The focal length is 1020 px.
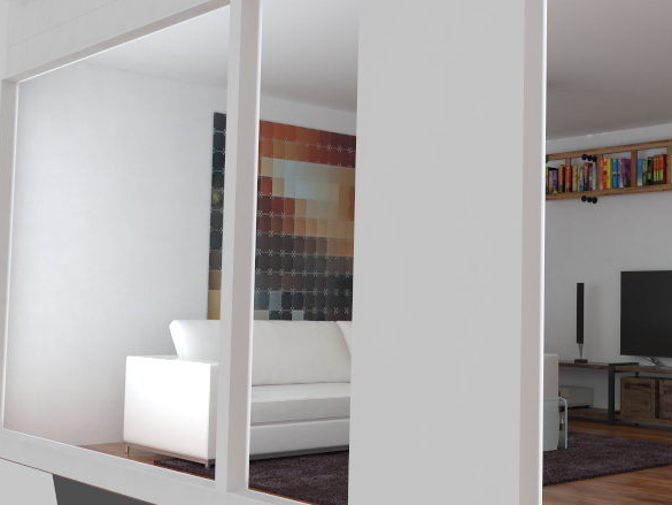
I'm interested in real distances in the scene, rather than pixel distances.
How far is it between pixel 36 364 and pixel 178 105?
2029mm

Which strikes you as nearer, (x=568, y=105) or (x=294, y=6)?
(x=294, y=6)

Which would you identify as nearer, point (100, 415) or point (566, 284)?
point (100, 415)

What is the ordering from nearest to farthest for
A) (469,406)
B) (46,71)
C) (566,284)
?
(469,406)
(46,71)
(566,284)

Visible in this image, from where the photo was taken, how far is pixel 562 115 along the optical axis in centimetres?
812

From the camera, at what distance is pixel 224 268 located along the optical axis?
4307 mm

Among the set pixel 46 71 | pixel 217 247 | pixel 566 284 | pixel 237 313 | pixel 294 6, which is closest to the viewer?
pixel 237 313

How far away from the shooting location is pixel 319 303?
317 inches

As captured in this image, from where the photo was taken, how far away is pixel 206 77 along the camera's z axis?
23.6 ft

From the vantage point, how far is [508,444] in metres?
3.05

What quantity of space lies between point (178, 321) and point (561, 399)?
2.54 m

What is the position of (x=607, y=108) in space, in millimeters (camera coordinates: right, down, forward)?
(2110, -1119, 7783)

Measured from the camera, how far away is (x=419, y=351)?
133 inches

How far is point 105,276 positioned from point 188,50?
163cm

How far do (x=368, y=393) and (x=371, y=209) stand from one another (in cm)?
64

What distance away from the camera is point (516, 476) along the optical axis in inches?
119

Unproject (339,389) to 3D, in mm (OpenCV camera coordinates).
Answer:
(25, 862, 6463)

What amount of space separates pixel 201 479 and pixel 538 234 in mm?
2135

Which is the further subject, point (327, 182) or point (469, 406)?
point (327, 182)

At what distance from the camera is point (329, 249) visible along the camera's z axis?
26.6 feet

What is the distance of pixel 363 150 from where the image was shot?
12.0ft

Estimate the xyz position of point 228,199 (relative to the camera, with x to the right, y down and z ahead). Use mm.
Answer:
(-449, -222, 4315)

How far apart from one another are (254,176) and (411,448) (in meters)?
1.49
